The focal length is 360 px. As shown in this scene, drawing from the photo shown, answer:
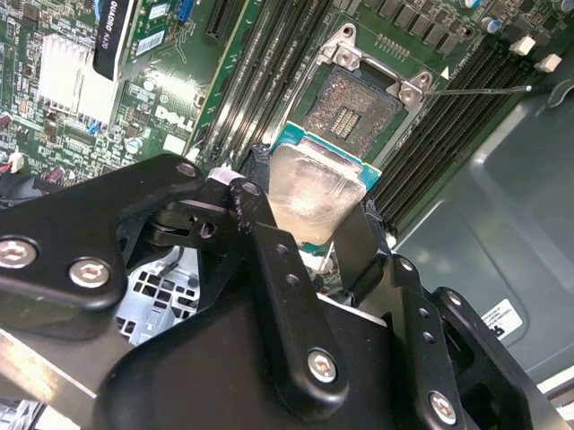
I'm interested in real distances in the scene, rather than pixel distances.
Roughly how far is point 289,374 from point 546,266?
16.8 cm

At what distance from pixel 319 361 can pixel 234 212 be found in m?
0.052

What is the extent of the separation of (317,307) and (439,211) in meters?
0.211

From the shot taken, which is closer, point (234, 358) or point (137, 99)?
point (234, 358)

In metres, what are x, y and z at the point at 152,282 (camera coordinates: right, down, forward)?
(-0.119, 0.062, 0.320)

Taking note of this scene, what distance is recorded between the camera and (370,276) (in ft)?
0.400

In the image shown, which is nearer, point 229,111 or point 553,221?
point 553,221

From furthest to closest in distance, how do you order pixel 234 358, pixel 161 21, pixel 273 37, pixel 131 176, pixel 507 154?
pixel 507 154 > pixel 273 37 > pixel 161 21 > pixel 131 176 > pixel 234 358

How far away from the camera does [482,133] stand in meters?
0.236

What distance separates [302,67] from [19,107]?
18.7cm

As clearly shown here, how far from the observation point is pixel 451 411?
0.067 m

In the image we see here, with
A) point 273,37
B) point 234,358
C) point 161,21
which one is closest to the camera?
point 234,358

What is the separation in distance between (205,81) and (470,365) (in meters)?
0.201

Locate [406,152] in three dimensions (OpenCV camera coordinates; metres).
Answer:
(0.083, -0.041, 0.243)

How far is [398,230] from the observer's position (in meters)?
0.282

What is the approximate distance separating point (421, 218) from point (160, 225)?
0.221m

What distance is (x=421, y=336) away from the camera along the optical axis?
8.4cm

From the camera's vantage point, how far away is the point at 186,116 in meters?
0.234

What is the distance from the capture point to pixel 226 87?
0.214m

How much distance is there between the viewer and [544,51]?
0.633 feet

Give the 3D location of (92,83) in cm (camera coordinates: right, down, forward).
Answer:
(-11.6, -7.8, 21.3)

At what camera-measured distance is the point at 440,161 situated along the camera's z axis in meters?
0.247
